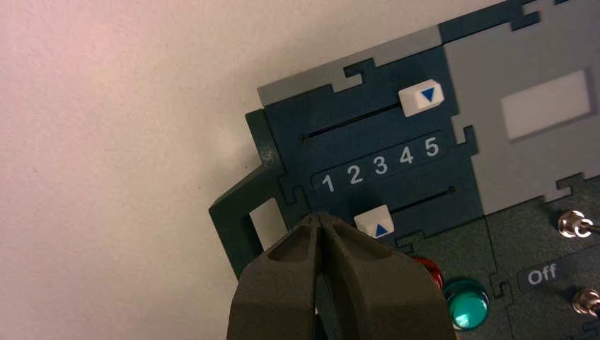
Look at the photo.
### Distance of the top slider at (420, 96) from the lens in mm?
145

### distance camera pixel (537, 198)
Measure in mm.
174

### how far away is the bottom slider at (374, 223) from the camera in this shot
Measure in mm.
155

### Camera distance of pixel (555, 61) in mm?
162

### Seen from the camera, which is farther off, pixel (181, 265) or pixel (226, 231)?
pixel (181, 265)

### Say the depth of the handle at (243, 213). Measure in mm.
166

### What is the depth value of pixel (204, 251) in mm?
260

### I'd like to know the distance between the bottom slider at (374, 223) and pixel (204, 251). Measure in mm.
164

